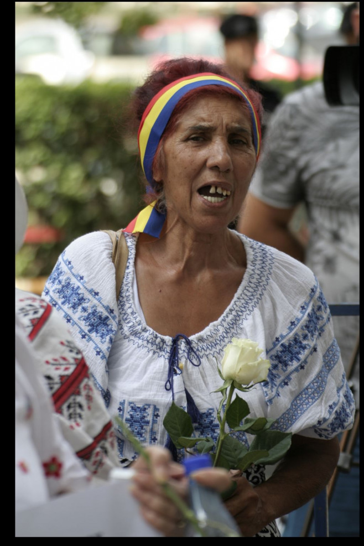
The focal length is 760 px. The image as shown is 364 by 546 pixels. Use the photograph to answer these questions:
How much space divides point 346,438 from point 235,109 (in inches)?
61.4

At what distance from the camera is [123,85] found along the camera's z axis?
355 inches

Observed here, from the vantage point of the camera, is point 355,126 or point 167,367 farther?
point 355,126

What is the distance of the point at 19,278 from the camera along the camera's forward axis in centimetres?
848

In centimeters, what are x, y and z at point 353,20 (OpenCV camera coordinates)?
(95, -140, 419)

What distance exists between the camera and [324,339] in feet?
8.54

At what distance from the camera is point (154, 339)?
241 centimetres

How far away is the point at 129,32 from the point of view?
11.7 metres

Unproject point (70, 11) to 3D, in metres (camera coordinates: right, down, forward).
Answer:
(-1.52, -3.56, 10.31)

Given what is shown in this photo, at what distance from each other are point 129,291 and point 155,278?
0.43 ft

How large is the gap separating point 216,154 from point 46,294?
0.72 metres

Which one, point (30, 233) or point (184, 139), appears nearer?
point (184, 139)

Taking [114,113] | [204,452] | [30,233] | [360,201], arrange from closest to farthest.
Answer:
[204,452] < [114,113] < [360,201] < [30,233]

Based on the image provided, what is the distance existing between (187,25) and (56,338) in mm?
11514

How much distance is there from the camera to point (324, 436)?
251 centimetres

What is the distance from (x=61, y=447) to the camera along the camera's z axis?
152 centimetres

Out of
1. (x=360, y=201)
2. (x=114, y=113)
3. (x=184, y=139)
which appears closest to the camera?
(x=184, y=139)

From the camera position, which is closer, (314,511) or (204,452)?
(204,452)

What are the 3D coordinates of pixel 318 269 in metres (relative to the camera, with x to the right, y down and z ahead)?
(0.74, -0.02, 4.10)

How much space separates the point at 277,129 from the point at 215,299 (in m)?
1.99

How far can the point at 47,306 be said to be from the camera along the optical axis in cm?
174

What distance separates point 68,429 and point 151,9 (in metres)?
11.0

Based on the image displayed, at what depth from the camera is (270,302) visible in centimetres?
256
